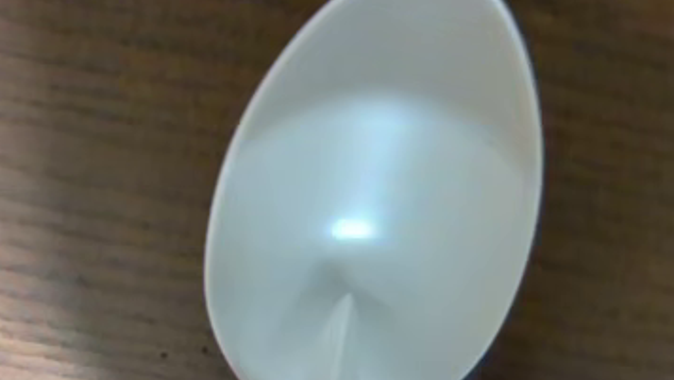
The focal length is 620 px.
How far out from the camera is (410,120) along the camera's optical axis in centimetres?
7.2

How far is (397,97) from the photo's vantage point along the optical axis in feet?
0.233

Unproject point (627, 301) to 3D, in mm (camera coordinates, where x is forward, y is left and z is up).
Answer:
(86, -42, -16)

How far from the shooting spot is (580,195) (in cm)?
8.1

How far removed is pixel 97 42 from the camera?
0.257 ft

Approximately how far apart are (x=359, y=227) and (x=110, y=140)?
0.114 feet

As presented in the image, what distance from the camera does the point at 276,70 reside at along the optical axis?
0.072 m

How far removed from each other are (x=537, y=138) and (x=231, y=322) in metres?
0.045

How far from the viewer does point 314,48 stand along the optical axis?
7.0 centimetres

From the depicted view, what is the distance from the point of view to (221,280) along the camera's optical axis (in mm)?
78

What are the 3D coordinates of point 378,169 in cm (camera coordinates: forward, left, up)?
(7.3, -0.5, 0.2)

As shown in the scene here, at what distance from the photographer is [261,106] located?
0.073m

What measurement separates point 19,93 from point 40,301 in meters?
0.030

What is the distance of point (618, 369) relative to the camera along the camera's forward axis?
89 mm

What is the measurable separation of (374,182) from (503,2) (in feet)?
0.088

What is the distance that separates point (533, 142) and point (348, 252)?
2.6cm

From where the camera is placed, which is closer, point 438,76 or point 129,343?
point 438,76

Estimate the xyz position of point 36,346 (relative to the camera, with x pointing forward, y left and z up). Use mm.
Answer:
(92, 45, -23)
